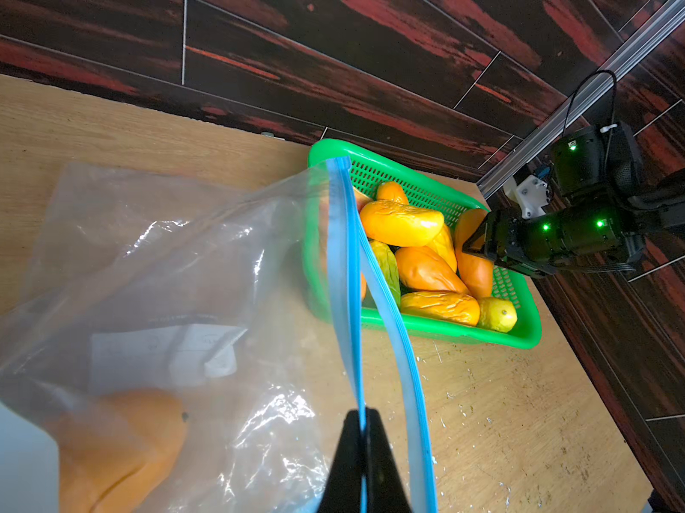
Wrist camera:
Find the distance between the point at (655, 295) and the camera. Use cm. The depth is 51.0 centimeters.
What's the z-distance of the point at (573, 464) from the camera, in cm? Estimated at 43.3 centimeters.
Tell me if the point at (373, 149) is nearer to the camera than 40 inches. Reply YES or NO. YES
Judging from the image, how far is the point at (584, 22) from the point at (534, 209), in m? That's roughly 0.365 meters.
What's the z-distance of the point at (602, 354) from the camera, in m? 0.575 meters from the camera.
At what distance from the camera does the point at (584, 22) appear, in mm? 474 millimeters.
